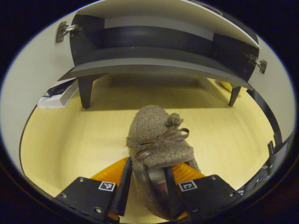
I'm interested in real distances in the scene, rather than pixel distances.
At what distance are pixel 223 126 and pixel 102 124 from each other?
12.22 inches

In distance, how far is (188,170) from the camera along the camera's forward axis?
87mm

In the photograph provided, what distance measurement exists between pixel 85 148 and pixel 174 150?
6.58 inches

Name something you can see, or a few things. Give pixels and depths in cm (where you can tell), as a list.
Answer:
- shoe cabinet [147, 65]: 14.1 cm
- fuzzy brown slipper [159, 137]
- white box [53, 102]

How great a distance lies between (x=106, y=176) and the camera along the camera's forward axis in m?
0.075

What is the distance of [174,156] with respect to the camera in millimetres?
89

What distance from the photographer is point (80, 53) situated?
5.75 inches

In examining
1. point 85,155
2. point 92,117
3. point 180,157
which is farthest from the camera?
point 92,117

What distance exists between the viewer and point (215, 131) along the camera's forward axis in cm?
20.4

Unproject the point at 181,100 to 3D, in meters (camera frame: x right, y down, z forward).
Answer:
(0.090, -0.037, 0.272)

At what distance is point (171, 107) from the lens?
252 millimetres

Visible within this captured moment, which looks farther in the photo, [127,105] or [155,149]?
[127,105]

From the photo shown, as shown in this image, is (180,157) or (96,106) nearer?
(180,157)

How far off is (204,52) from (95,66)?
1.569 feet

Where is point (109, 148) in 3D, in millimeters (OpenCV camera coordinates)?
(-73, 78, 162)

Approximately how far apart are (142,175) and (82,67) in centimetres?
20.8

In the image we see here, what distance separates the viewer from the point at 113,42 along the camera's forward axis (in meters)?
0.290

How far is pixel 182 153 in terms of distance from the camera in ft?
0.292
